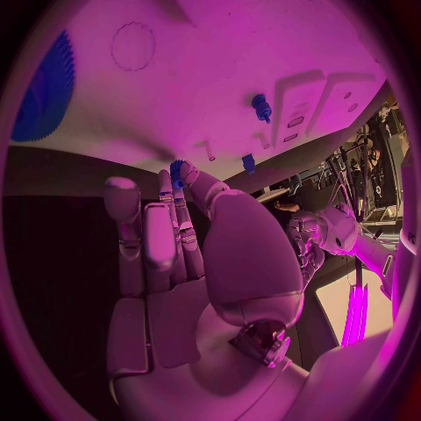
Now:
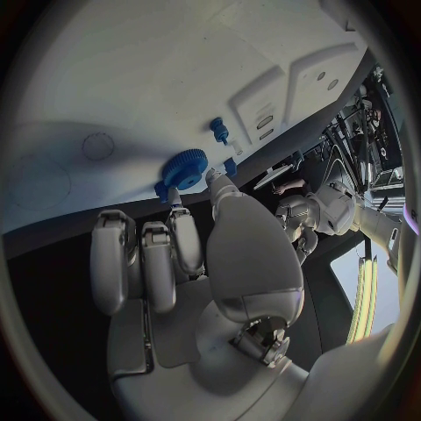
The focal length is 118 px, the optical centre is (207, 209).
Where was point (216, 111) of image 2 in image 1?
[264, 86]
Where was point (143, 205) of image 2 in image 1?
[144, 184]
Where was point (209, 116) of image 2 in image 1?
[257, 87]
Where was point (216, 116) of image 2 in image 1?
[262, 91]
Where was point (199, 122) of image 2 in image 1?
[246, 90]
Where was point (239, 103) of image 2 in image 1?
[287, 87]
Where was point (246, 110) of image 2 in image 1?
[290, 98]
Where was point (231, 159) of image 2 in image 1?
[250, 155]
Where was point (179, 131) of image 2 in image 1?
[226, 87]
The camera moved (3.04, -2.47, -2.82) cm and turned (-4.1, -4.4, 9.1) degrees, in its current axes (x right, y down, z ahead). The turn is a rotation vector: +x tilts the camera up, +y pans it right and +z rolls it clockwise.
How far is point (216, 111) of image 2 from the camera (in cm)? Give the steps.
In image 1: (264, 86)
Lens distortion: too large to triangulate
Depth ≈ 8.8 cm
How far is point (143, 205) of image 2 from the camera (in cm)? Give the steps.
In image 1: (144, 184)
Lens distortion: too large to triangulate
Depth ≈ 21.2 cm
